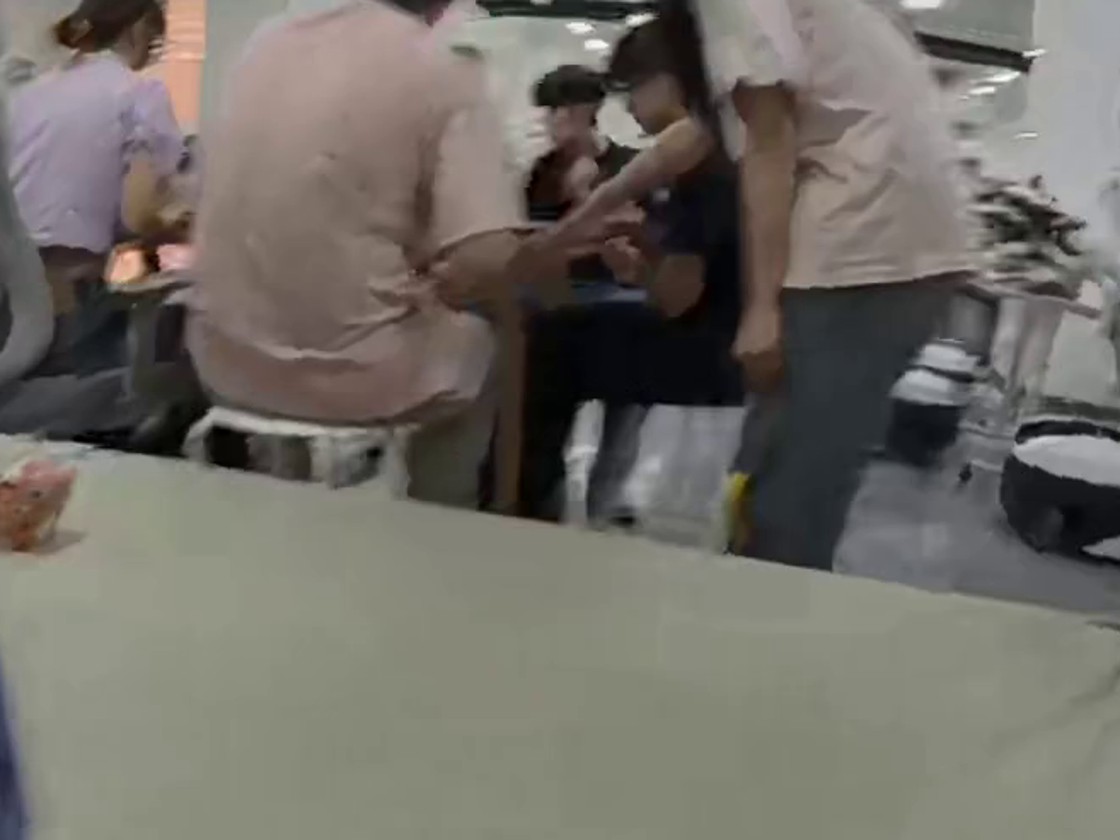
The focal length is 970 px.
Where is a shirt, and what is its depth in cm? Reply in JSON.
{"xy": [352, 150], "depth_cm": 136.3}
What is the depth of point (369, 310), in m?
1.450
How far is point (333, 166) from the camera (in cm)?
136.9
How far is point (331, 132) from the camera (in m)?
1.358
